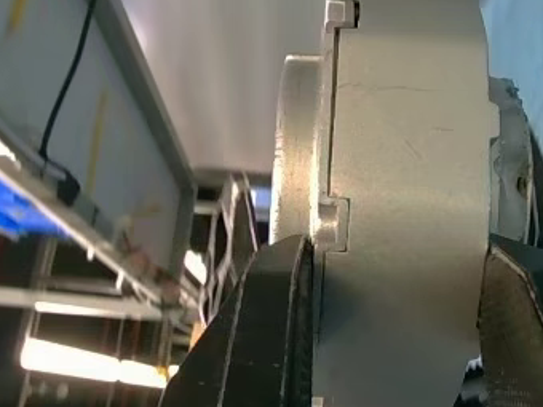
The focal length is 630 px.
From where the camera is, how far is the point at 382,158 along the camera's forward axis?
0.09 metres

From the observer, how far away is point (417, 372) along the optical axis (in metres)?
0.10

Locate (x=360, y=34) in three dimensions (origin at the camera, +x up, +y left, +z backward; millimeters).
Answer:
(28, -14, -102)

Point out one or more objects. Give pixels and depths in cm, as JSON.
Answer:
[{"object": "motor housing", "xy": [398, 154], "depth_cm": 9.4}]

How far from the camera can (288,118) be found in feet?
0.36

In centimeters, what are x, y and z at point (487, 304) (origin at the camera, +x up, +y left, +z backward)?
(-1.5, -3.1, -9.0)

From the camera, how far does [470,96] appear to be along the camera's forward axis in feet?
0.32

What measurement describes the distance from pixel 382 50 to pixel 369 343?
0.05m

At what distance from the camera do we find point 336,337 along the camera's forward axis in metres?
0.10

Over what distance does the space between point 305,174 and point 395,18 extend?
30 mm

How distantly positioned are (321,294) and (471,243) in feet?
0.08

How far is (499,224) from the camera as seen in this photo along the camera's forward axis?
10.0 cm

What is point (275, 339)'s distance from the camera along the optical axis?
0.233 feet

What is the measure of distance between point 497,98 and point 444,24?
0.053 ft

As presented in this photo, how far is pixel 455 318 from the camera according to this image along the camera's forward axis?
3.67 inches
